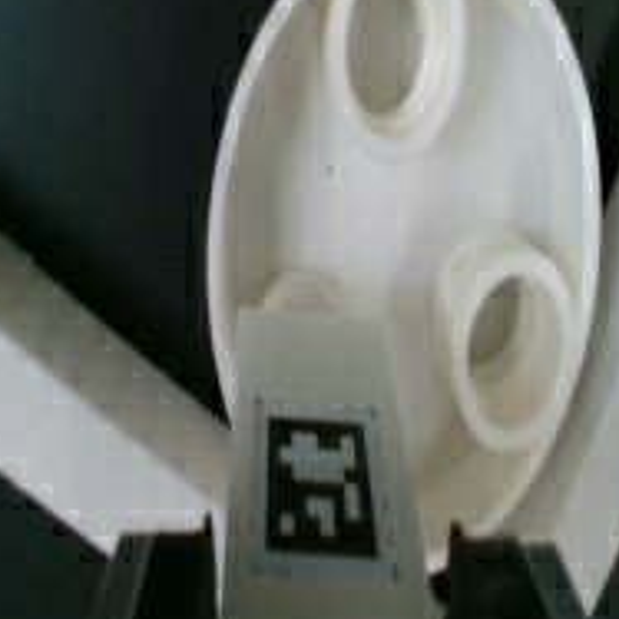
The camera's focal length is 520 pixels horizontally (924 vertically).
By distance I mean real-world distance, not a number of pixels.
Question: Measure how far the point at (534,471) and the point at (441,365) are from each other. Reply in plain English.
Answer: Roughly 3.1cm.

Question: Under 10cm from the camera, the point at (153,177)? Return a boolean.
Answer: False

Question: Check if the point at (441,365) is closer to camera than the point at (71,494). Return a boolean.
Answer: False

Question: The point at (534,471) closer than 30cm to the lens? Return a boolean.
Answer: True

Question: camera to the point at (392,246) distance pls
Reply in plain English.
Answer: About 15.9cm.

